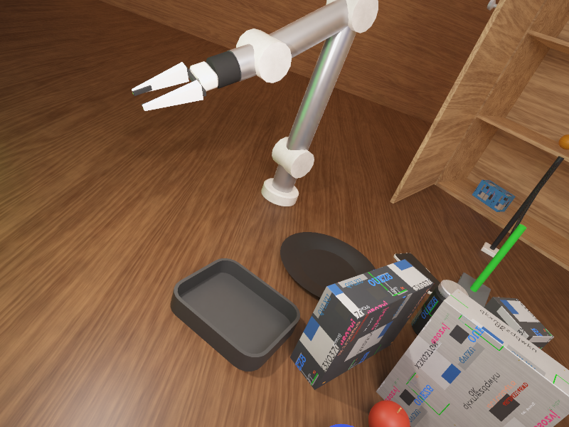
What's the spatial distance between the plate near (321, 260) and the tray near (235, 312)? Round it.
The estimated distance from the tray near (235, 312) to the plate near (321, 260) is 29 cm.
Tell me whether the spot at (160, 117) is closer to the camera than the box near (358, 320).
No
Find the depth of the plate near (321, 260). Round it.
The distance between the lens and the plate near (321, 260) is 90 cm.
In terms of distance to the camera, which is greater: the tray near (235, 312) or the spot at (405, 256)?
Seen from the camera, of the tray near (235, 312) and the spot at (405, 256) the further one is the spot at (405, 256).
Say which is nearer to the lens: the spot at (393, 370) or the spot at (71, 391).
Of the spot at (393, 370) and the spot at (71, 391), the shallower in depth is the spot at (71, 391).
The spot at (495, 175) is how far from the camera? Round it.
The camera depth at the spot at (495, 175) is 177 cm.
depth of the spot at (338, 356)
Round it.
The spot at (338, 356) has a depth from the camera of 57 cm.
